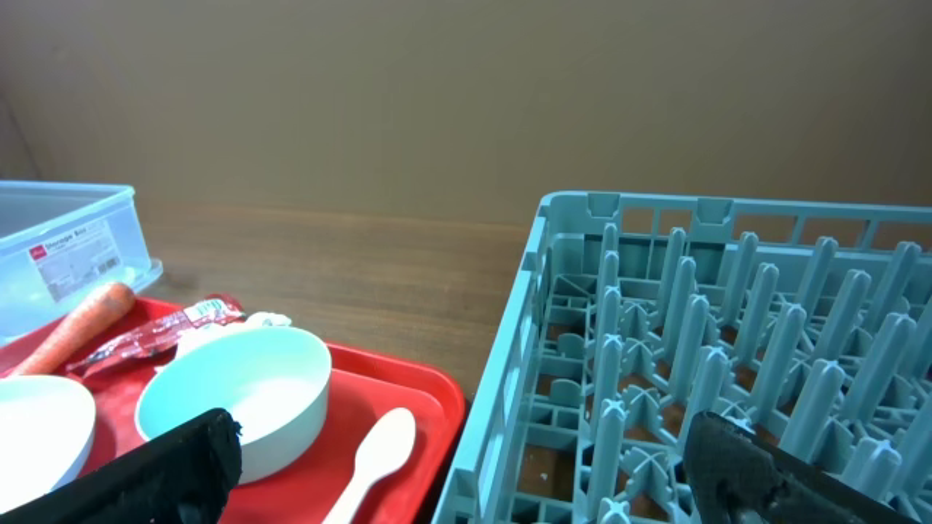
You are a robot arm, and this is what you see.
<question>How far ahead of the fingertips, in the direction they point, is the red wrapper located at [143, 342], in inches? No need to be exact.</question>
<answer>10in.</answer>
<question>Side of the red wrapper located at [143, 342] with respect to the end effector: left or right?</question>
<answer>Left.</answer>
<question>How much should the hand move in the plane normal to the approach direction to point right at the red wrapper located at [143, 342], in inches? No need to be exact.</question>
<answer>10in left / 6in down.</answer>
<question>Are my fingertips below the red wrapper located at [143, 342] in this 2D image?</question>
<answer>Yes.</answer>
